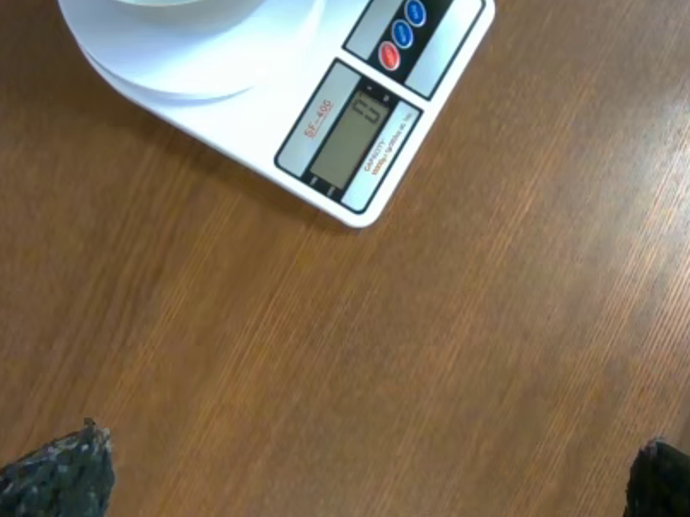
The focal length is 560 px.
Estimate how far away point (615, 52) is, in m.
0.322
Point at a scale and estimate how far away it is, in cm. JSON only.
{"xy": [307, 89], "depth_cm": 29.6}
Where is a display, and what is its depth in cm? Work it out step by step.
Position in the image: (365, 115)
Endpoints: (325, 180), (374, 99)
Size in pixels = √((374 − 325)² + (180 − 99)²) = 95 px
Actual size ≈ 5.1 cm
Distance = focal length × actual size / size in pixels = 560 × 5.1 / 95 = 30.1 cm
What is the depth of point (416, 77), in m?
0.303
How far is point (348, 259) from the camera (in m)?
0.310
